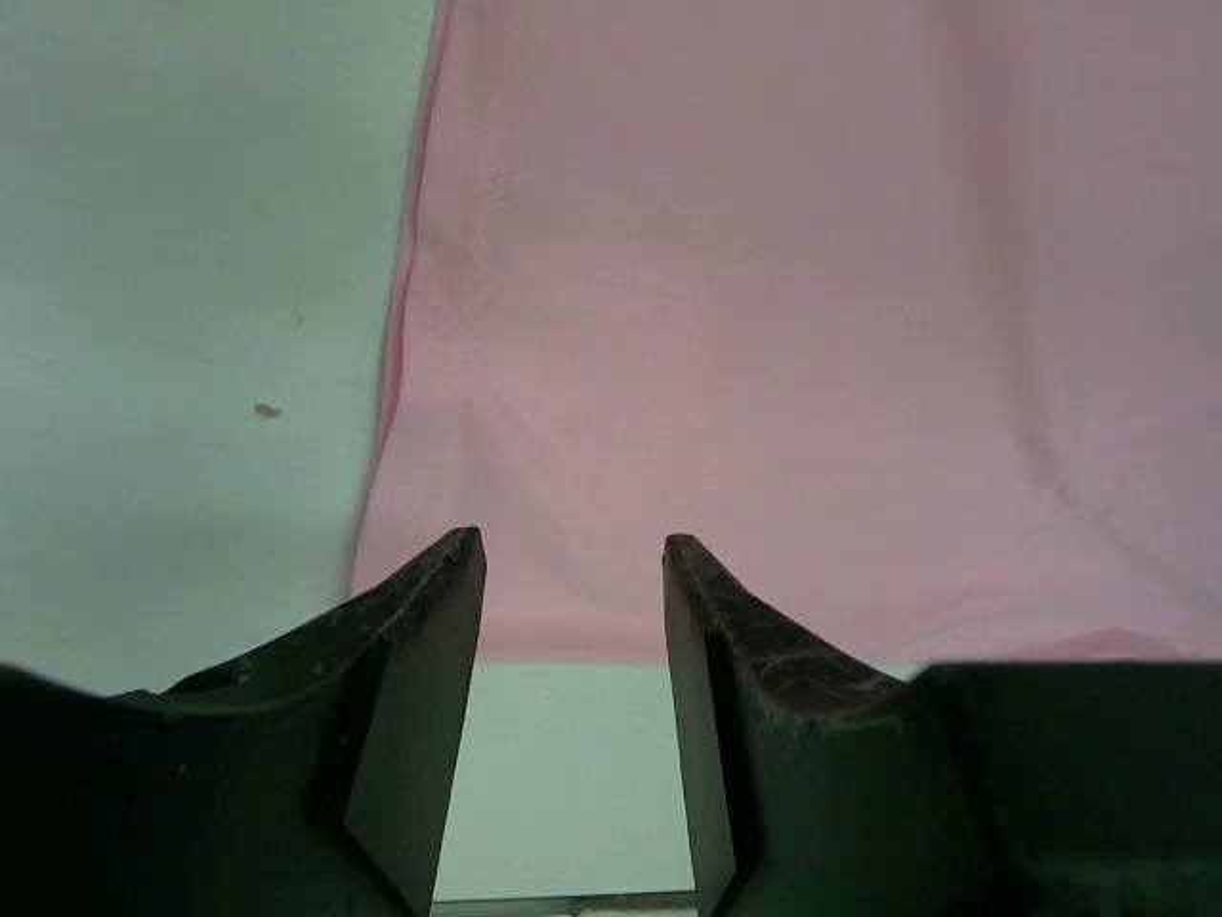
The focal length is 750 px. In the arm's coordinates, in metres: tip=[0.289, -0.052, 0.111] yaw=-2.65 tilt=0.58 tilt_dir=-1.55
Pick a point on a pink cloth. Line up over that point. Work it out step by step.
Pink cloth: pixel (833, 287)
Where the gripper would land: (492, 407)
Error right in the picture: about 0.117 m
Error up in the picture: about 0.034 m
Picture right, in the arm's axes = (cos(yaw), sin(yaw)) = (cos(-2.65), sin(-2.65)) = (-0.882, -0.472)
Picture up, in the arm's axes = (-sin(yaw), cos(yaw)) = (0.472, -0.882)
Move = error right * picture right + error up * picture up = 0.117 * (-0.882, -0.472) + 0.034 * (0.472, -0.882) = (-0.087, -0.085) m
New position = tip + move = (0.289, -0.052) + (-0.087, -0.085) = (0.202, -0.137) m
Length of the move = sqrt((-0.087)^2 + (-0.085)^2) = 0.122 m
Lined up already (within 0.02 m)? 0.122 >= 0.02, so no
